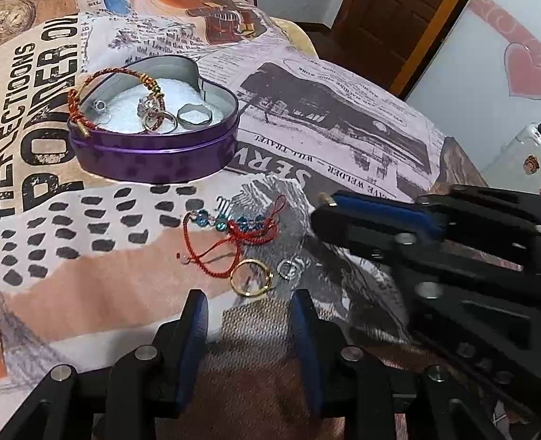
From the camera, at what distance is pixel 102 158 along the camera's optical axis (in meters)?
0.141

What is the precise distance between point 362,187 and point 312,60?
0.179 metres

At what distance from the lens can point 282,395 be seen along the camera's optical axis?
0.104 metres

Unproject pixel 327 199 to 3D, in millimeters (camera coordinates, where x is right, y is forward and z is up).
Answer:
(28, 141, 10)

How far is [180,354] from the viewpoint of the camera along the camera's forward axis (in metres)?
0.076

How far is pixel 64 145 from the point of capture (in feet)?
0.501

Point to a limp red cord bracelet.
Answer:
(236, 235)

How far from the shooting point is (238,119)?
0.530 ft

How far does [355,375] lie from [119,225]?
0.126 meters

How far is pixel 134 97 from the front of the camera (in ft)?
0.557

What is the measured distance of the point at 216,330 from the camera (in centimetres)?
11.7

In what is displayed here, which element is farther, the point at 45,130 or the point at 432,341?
the point at 45,130

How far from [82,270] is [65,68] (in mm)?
193

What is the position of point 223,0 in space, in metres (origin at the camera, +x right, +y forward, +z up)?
(-0.090, 0.477, 0.461)

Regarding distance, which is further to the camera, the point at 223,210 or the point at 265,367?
the point at 223,210

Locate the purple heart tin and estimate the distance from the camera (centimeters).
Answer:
(155, 157), 14.2 centimeters

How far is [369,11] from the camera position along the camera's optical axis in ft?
4.953

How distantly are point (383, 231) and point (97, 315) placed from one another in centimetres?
12.3

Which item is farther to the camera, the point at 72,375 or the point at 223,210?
the point at 223,210
